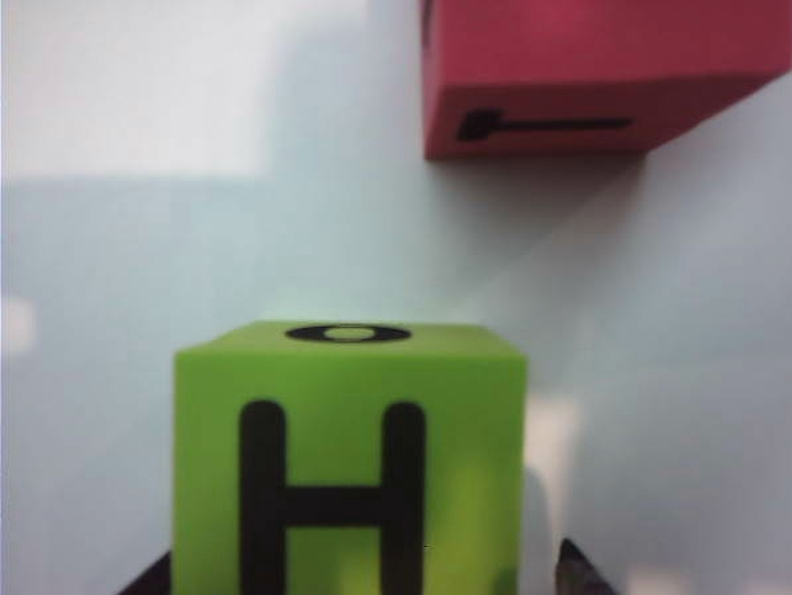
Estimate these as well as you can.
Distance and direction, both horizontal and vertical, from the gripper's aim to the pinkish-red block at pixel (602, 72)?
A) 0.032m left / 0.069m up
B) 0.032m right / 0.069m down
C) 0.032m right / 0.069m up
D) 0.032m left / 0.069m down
C)
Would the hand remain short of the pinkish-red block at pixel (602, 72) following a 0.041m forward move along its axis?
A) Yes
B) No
B)
